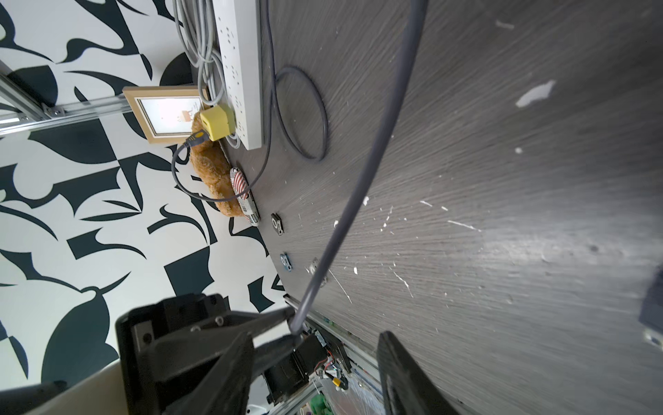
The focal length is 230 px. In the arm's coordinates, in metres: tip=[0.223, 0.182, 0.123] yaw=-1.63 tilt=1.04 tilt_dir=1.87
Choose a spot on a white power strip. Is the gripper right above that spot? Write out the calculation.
White power strip: pixel (238, 13)
Where the gripper would land: (479, 228)
Error right in the image ≈ -0.280 m
Error up in the image ≈ 0.072 m
Image right, in the arm's axes = (cos(yaw), sin(yaw)) = (cos(-1.63), sin(-1.63)) = (-0.059, -0.998)
Image up, in the arm's axes = (-sin(yaw), cos(yaw)) = (0.998, -0.059)
Move = error right * image right + error up * image up = -0.280 * (-0.059, -0.998) + 0.072 * (0.998, -0.059) = (0.088, 0.275) m
New position = tip + move = (0.223, 0.182) + (0.088, 0.275) = (0.311, 0.457) m
Distance to move = sqrt(0.088^2 + 0.275^2) = 0.289 m
Lined up (within 0.02 m)? 0.289 >= 0.02, so no
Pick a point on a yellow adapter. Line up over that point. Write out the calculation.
Yellow adapter: pixel (217, 118)
Where the gripper would land: (479, 228)
Error right in the image ≈ -0.355 m
Error up in the image ≈ -0.053 m, after correcting for the viewing angle (in raw pixels, the point is above the landing spot)
Image right, in the arm's axes = (cos(yaw), sin(yaw)) = (cos(-1.63), sin(-1.63)) = (-0.059, -0.998)
Image up, in the arm's axes = (-sin(yaw), cos(yaw)) = (0.998, -0.059)
Move = error right * image right + error up * image up = -0.355 * (-0.059, -0.998) + (-0.053) * (0.998, -0.059) = (-0.032, 0.357) m
New position = tip + move = (0.223, 0.182) + (-0.032, 0.357) = (0.191, 0.539) m
Distance to move = sqrt((-0.032)^2 + 0.357^2) = 0.358 m
Lined up before the move (within 0.02 m)? 0.358 >= 0.02, so no
